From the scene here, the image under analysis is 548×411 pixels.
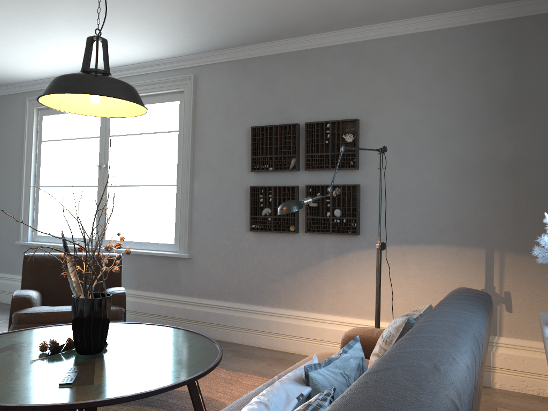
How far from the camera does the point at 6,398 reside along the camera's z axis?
1678mm

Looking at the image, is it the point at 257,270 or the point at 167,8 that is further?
the point at 257,270

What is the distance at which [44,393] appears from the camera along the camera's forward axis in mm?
1732

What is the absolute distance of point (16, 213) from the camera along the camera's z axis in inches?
234

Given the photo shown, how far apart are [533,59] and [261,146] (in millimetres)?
2226

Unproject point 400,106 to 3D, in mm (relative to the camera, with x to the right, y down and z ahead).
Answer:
(1006, -767, 3786)

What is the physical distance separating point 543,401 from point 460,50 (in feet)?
8.30

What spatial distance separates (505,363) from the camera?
3.32 m

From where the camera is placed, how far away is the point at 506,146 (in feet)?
11.2

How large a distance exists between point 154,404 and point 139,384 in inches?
43.3

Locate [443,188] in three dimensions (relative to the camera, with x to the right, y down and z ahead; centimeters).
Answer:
(129, -10, 361)

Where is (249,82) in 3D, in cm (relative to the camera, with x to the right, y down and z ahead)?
(-23, -112, 445)

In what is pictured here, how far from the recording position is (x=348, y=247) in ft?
12.9

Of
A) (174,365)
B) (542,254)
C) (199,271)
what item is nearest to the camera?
(542,254)

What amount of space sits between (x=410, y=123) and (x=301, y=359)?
82.8 inches

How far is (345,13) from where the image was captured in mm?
3636

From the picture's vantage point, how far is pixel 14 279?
19.3ft

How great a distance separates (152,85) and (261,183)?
66.7 inches

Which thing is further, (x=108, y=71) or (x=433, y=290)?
(x=433, y=290)

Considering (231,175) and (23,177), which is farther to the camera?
(23,177)

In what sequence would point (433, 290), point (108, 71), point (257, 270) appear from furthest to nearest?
point (257, 270) → point (433, 290) → point (108, 71)

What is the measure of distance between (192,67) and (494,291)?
11.2 feet

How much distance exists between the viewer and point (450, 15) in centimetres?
358
